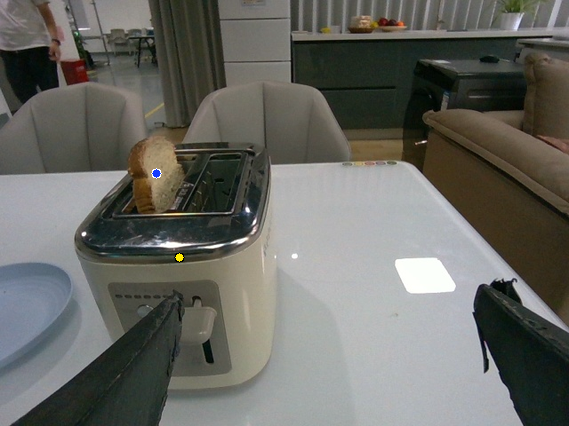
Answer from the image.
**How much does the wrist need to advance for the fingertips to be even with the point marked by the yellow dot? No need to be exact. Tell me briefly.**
Roughly 5 inches ahead of the tips.

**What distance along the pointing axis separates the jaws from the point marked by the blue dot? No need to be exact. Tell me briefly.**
10 inches along the approach axis.

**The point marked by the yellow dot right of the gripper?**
nope

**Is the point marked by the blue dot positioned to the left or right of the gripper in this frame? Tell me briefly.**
Left, no doubt.

